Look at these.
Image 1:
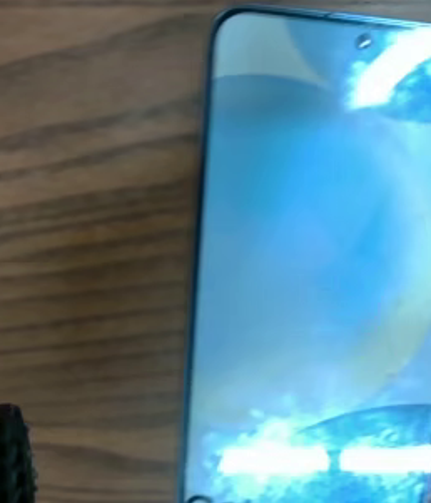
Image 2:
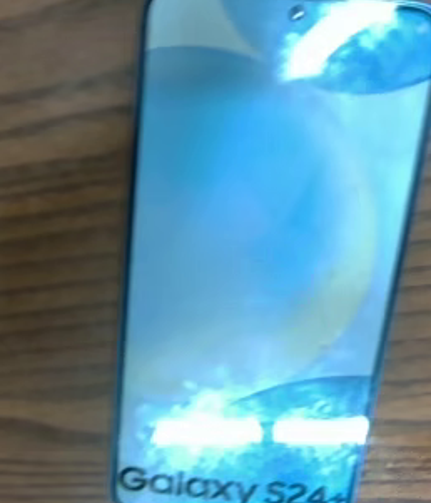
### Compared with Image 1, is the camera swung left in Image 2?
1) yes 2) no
2) no

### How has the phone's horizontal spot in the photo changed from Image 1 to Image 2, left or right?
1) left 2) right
1) left

